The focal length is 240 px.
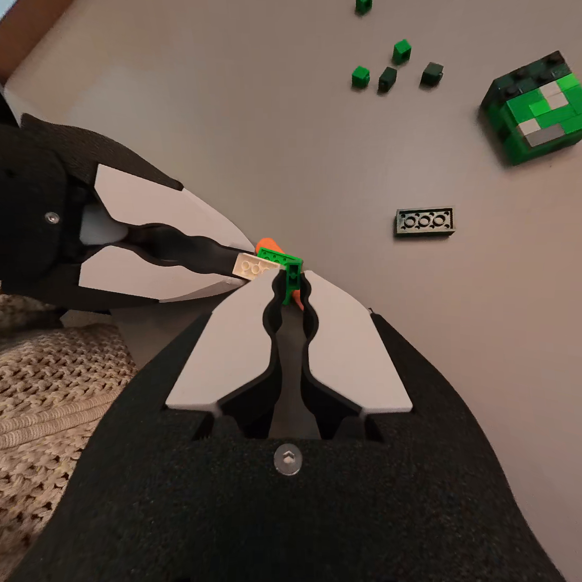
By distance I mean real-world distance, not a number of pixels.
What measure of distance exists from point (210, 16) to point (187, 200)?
0.763 feet

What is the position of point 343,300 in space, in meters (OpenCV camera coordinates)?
(0.022, 0.004, 0.101)

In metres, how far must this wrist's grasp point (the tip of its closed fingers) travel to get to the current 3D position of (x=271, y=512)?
0.112

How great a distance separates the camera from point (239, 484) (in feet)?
0.151

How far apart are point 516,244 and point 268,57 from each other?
238 millimetres

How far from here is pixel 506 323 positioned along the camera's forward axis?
0.137 meters

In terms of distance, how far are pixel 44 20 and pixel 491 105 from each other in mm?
504

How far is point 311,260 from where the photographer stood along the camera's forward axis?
173 millimetres

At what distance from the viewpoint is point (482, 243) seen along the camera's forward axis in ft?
0.477

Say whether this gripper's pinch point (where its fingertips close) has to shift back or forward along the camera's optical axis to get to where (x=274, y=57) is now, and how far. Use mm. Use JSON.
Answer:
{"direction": "forward", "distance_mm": 64}

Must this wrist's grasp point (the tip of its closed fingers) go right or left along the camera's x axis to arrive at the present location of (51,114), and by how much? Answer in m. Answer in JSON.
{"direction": "left", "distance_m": 0.276}

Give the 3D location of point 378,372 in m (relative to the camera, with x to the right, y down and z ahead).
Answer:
(0.026, 0.024, 0.072)

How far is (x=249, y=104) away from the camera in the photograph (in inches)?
8.17

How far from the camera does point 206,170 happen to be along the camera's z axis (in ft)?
0.687

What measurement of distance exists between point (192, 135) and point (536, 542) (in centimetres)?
28.8

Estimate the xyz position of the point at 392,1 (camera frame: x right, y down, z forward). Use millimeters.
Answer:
(77, -219, 185)

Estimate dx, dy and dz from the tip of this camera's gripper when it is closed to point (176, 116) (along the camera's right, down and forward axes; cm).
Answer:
(-10.7, -15.3, 8.5)

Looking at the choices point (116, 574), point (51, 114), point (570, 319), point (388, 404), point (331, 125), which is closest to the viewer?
point (116, 574)

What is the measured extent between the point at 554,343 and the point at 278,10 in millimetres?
323

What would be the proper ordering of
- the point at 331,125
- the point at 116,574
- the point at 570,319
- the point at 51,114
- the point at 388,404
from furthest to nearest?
the point at 51,114 > the point at 331,125 > the point at 570,319 > the point at 388,404 > the point at 116,574

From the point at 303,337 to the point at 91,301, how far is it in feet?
0.418

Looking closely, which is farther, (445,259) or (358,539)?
(445,259)

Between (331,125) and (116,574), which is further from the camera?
(331,125)

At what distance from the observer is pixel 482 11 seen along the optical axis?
0.165 m

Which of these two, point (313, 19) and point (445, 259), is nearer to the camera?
point (445, 259)

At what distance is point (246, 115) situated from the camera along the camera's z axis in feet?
0.677

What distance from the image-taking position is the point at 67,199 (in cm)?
12.4
